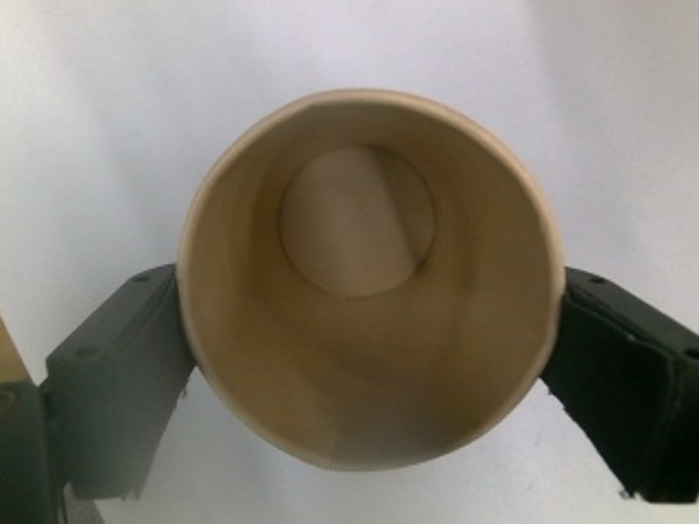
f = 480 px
Depth reading at the surface at 282,184? The camera is 5.9 inches from the surface at 282,184.
Depth reading at the surface at 608,359? The camera is 3.0 inches from the surface at 608,359.
Depth reading at the paper cup at 365,271? The camera is 6.6 inches from the paper cup at 365,271.
Depth reading at the surface at 195,302? The camera is 3.2 inches from the surface at 195,302.
Depth reading at the surface at 317,289? The camera is 6.6 inches from the surface at 317,289.
